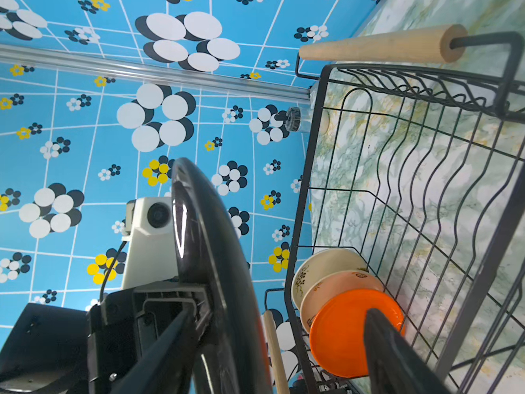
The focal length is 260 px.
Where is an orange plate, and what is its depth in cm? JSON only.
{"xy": [337, 347], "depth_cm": 42.6}
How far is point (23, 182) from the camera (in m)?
0.72
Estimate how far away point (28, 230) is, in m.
0.70
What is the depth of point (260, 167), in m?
0.89
